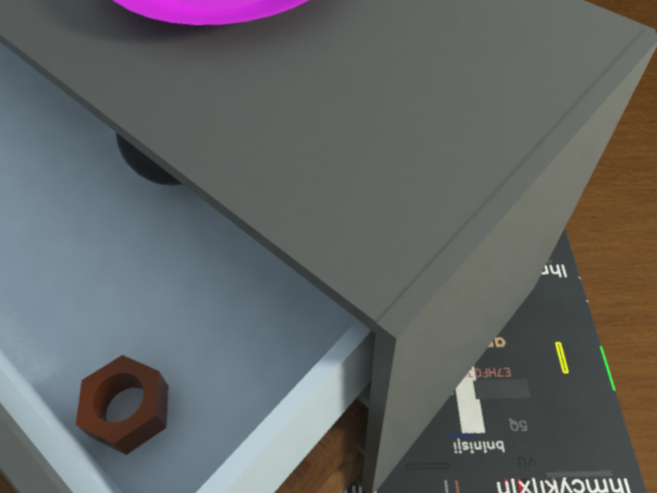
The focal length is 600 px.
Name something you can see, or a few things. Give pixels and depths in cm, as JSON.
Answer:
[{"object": "nut", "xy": [108, 390], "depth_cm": 31.2}]

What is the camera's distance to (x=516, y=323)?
55.5cm

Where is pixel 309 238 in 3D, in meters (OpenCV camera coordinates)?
(-0.008, -0.003, 0.265)

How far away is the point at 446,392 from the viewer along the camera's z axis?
0.48 m

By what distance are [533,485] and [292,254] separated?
0.34m

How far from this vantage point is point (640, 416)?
1314 millimetres

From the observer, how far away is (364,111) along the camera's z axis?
0.31 meters

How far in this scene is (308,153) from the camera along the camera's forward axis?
0.29 meters

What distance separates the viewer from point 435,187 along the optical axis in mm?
279

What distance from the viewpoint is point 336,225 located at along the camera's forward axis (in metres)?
0.27

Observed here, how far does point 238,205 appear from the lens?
0.905 feet

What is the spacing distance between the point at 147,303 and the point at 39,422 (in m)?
0.11

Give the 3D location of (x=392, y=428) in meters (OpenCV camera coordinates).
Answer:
(0.037, 0.107, 0.360)

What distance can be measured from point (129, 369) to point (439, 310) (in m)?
0.16
